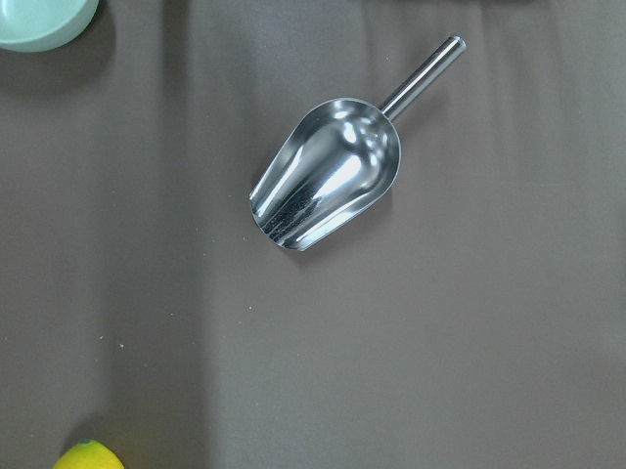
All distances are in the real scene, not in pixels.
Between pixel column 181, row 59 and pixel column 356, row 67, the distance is 0.166 metres.
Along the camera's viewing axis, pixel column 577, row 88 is 0.451 metres out.
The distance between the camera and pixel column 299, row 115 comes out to 0.429 metres.
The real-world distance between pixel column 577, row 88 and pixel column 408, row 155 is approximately 0.188 metres.
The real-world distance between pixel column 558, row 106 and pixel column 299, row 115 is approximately 0.257 metres.
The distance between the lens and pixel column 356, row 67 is 0.436 metres.
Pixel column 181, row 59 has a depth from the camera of 0.424 metres.
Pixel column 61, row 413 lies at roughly 0.392 metres from the camera.
